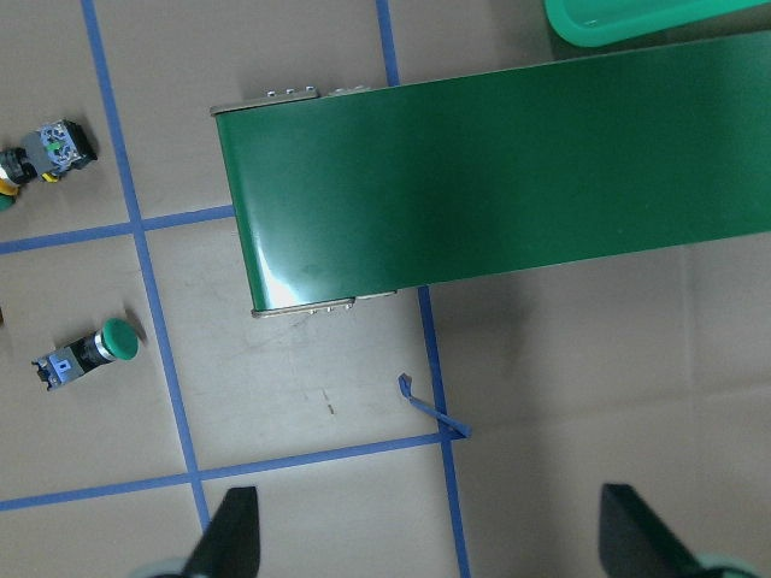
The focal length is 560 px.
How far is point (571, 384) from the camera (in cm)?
52.4
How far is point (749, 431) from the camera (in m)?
0.538
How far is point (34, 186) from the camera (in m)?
0.479
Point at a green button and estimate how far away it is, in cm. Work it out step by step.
Position in the image: (122, 342)
Opposite edges: (104, 323), (135, 354)
Size in pixels = √((135 − 104)² + (354 − 323)²) = 44 px
True size ≈ 3.6 cm
Depth = focal length × true size / size in pixels = 560 × 3.6 / 44 = 45.8 cm
